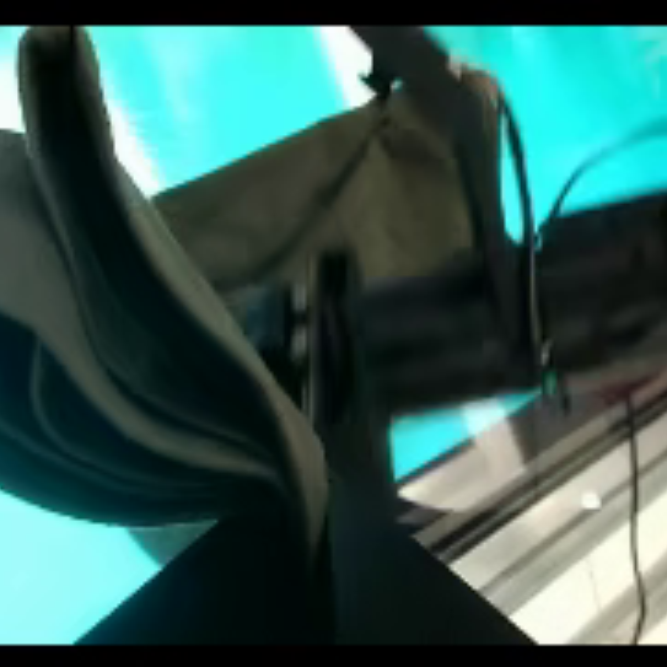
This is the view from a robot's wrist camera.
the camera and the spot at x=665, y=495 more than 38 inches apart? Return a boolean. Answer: false
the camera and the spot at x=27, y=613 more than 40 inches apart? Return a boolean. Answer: false
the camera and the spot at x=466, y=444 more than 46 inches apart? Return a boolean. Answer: false
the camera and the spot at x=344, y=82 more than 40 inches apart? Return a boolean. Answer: false
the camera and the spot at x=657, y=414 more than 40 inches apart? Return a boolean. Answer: false
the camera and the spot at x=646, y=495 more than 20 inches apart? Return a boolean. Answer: true
